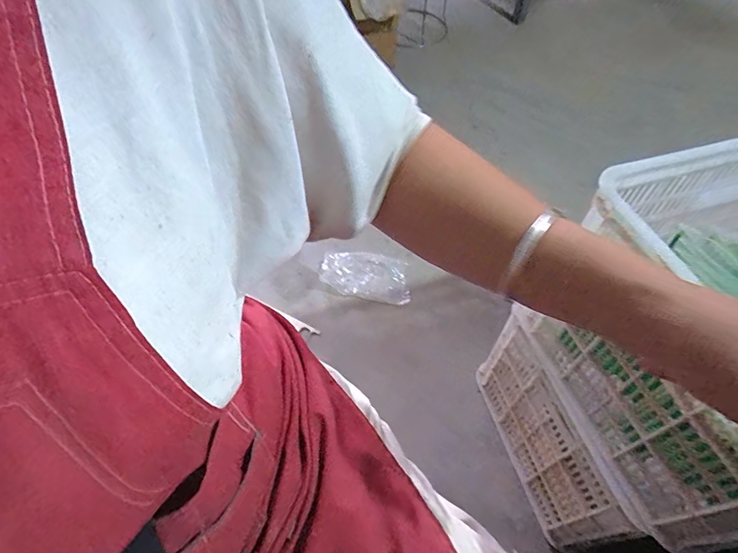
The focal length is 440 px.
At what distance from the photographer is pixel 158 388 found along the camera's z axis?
16.7 cm

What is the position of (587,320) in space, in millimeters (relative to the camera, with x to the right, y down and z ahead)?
(132, 27, 266)

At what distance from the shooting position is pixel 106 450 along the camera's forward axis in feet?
0.537

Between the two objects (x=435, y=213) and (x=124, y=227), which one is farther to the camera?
(x=435, y=213)

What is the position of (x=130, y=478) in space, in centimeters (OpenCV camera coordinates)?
(-9.3, 7.9, 17.3)

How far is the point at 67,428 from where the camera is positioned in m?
0.155

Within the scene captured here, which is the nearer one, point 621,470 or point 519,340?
point 621,470

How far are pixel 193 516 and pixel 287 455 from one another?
113mm

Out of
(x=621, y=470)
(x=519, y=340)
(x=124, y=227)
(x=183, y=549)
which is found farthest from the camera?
(x=519, y=340)

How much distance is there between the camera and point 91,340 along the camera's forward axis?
149 mm

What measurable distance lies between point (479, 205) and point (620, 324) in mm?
109

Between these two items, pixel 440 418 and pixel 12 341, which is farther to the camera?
pixel 440 418

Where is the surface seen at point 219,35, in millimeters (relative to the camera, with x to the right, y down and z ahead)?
(-60, -97, 177)

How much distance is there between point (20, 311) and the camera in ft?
0.452

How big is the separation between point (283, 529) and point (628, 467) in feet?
1.723

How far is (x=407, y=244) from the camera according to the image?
1.141 feet

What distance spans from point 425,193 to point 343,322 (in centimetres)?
88.5

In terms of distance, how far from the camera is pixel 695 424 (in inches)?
19.91

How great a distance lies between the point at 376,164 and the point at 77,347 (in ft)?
0.638

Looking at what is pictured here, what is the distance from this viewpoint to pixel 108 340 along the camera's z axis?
0.496ft

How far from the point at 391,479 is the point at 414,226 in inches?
9.19

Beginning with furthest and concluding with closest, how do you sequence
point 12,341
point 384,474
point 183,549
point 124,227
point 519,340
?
1. point 519,340
2. point 384,474
3. point 183,549
4. point 124,227
5. point 12,341

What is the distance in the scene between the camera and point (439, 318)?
1.168 m
